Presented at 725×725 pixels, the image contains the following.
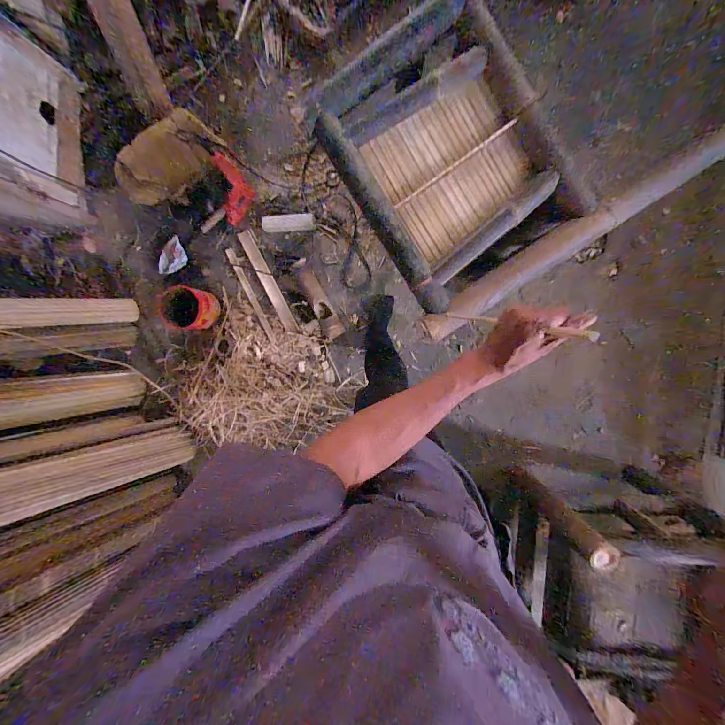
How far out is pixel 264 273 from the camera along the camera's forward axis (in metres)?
1.176

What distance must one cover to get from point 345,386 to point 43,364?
1127 mm

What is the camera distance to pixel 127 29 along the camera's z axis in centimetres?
91.7

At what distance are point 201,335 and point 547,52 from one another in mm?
1216

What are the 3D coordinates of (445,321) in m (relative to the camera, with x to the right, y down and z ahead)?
(0.190, -0.093, 0.735)

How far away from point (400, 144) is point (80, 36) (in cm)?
99.7

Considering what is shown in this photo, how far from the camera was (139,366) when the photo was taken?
4.014 feet

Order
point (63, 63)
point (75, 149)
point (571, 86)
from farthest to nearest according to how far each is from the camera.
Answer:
point (75, 149) > point (63, 63) > point (571, 86)

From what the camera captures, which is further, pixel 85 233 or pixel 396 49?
pixel 85 233

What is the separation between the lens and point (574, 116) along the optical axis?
65.9 cm

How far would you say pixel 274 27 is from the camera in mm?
1000

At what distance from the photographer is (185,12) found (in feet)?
3.096

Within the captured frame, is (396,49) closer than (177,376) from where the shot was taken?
Yes

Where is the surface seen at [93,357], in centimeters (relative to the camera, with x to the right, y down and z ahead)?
(-111.7, -2.0, 133.0)

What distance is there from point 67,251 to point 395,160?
41.43 inches

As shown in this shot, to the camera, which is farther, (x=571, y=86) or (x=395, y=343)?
(x=395, y=343)

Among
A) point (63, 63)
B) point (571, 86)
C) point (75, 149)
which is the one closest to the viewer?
point (571, 86)

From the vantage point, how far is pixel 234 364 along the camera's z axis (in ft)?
3.887

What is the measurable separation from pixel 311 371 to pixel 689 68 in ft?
3.876

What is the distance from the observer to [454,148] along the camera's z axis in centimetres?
72.2

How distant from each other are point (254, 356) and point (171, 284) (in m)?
0.388

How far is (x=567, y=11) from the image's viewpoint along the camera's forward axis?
608 mm

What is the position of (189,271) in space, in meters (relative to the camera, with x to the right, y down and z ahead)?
(-0.627, -0.331, 1.160)
